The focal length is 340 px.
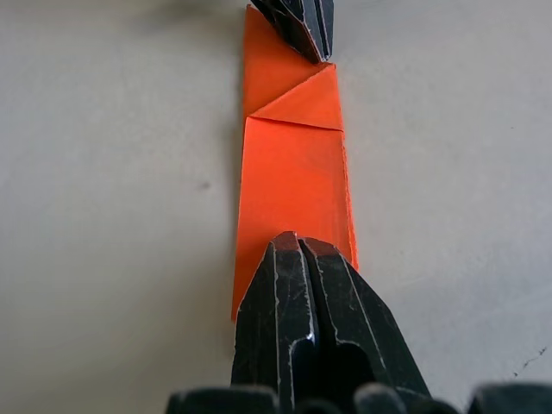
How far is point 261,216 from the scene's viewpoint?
10.9cm

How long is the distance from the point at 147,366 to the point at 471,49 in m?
0.176

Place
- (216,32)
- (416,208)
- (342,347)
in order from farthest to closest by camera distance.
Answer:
(216,32) > (416,208) > (342,347)

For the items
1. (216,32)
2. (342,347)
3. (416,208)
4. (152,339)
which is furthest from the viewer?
(216,32)

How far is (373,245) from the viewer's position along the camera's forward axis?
0.360 feet

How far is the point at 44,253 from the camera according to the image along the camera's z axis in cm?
10.7

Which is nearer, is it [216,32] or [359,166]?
[359,166]

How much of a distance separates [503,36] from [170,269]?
175mm

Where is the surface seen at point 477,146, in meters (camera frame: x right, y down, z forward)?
(0.077, -0.022, 0.127)

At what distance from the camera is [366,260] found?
10.7 cm

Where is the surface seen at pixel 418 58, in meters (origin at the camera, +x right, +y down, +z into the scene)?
(0.061, -0.063, 0.143)

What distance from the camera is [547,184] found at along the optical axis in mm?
122

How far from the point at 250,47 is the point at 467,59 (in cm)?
9.4

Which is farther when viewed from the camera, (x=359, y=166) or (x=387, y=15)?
(x=387, y=15)

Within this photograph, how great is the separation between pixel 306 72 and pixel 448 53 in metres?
0.065

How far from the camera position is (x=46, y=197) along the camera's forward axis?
0.116 m

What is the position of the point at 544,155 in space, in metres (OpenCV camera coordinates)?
(0.103, -0.019, 0.127)

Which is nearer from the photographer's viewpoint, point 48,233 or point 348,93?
point 48,233

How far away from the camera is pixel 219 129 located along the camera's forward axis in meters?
0.130

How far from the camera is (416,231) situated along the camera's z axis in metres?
0.112

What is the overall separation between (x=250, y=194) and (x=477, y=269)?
0.254 feet

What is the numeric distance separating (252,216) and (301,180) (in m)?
0.021

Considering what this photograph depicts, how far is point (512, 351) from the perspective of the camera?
9.7 centimetres
